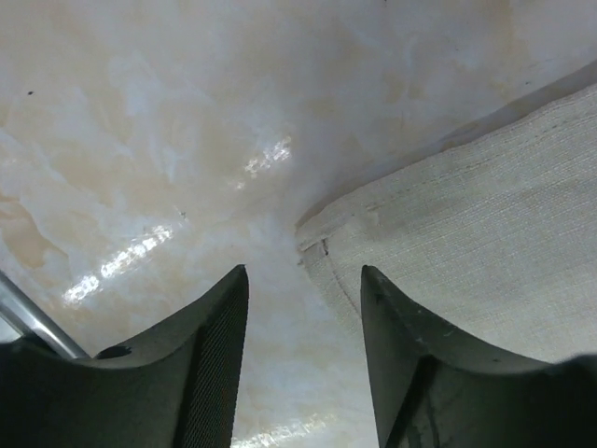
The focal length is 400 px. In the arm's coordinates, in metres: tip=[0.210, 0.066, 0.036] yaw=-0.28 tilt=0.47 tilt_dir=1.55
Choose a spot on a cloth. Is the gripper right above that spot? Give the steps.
Cloth: at (527, 232)
Where the gripper would land: (312, 245)
Offset right in the picture ≈ 0.084 m
Offset up in the picture ≈ 0.013 m
Picture right, in the arm's axes = (cos(yaw), sin(yaw)) = (cos(-0.28), sin(-0.28)) = (0.961, -0.276)
Picture up, in the arm's axes = (-sin(yaw), cos(yaw)) = (0.276, 0.961)
Move = offset right * picture right + offset up * picture up = 0.084 * (0.961, -0.276) + 0.013 * (0.276, 0.961) = (0.084, -0.011) m
Target = tip + move = (0.210, 0.066) + (0.084, -0.011) = (0.294, 0.055) m
Length of the move = sqrt(0.084^2 + (-0.011)^2) = 0.085 m
Lined up (within 0.02 m)? 0.085 >= 0.02, so no
